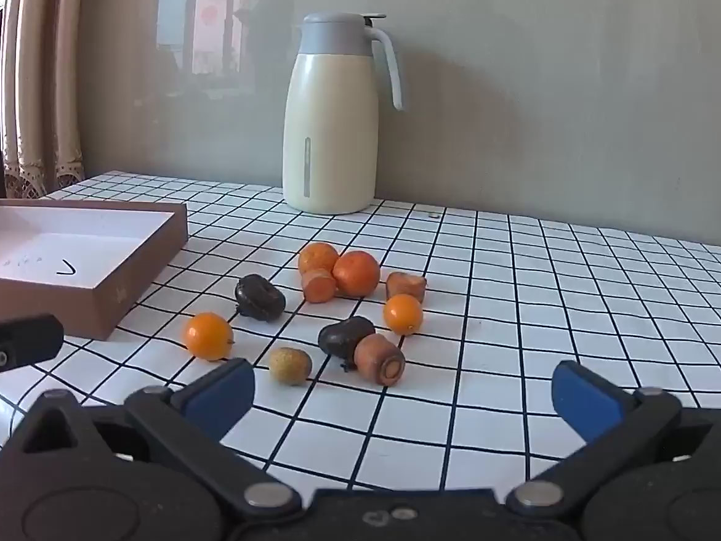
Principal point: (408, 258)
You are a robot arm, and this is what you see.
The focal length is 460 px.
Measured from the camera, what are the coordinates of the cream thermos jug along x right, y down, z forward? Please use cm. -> (-9.5, -19.8, 56.6)
